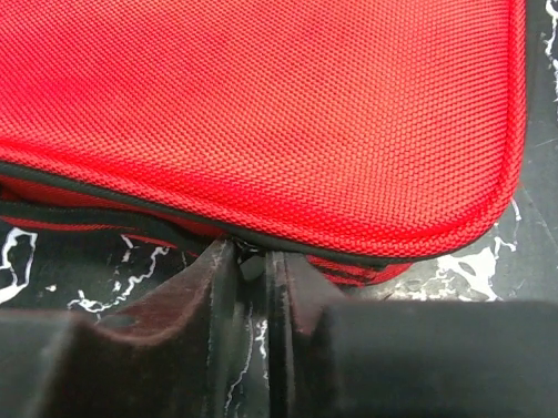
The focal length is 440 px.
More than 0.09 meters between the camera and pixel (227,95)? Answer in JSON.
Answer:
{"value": true}
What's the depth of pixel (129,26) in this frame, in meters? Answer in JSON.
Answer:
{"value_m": 0.136}
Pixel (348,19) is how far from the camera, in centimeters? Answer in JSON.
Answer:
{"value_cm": 13.6}
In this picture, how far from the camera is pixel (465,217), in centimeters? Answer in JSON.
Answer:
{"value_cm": 11.6}
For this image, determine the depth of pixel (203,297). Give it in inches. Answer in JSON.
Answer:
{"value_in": 3.4}
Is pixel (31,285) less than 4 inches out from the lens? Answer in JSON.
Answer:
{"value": false}
